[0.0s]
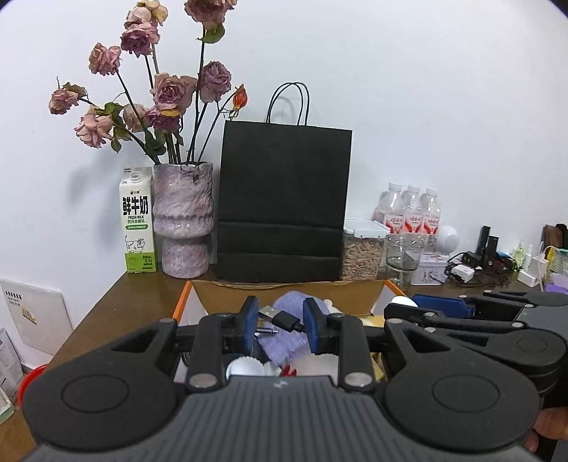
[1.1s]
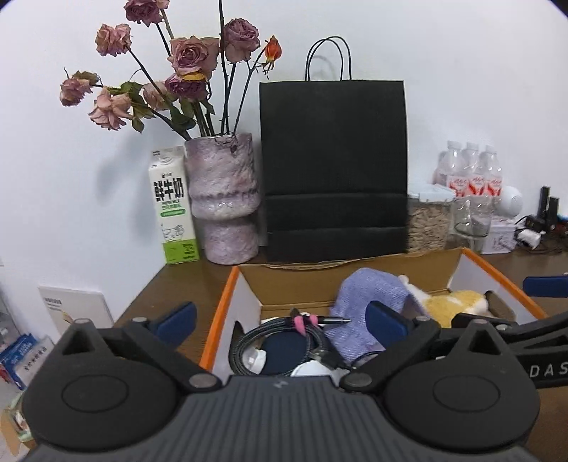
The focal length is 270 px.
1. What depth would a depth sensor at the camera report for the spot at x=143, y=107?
35.9 centimetres
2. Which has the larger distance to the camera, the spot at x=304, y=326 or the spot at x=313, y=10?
The spot at x=313, y=10
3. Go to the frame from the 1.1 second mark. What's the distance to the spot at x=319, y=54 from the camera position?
45.2 centimetres
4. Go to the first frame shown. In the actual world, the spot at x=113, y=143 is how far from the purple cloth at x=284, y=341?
43.8 centimetres
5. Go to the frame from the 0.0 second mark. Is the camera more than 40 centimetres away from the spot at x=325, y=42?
Yep
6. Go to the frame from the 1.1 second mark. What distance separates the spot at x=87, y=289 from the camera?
70.6 centimetres
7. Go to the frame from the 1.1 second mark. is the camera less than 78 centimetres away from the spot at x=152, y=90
Yep
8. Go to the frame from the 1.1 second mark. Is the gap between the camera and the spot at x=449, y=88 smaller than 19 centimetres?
Nope
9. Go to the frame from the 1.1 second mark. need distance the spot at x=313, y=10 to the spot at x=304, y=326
59.8 centimetres
